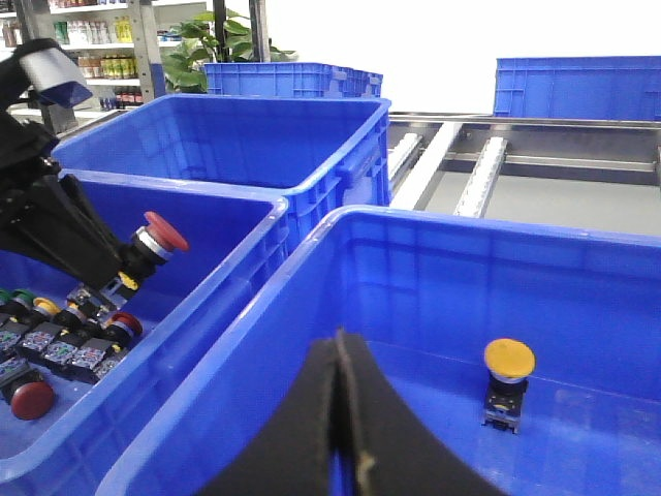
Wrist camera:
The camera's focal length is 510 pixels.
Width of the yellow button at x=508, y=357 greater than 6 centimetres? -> no
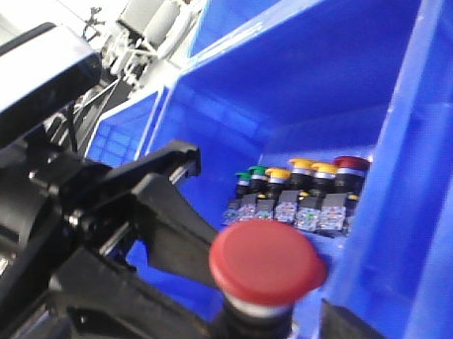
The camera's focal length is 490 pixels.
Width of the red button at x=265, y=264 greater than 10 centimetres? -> no
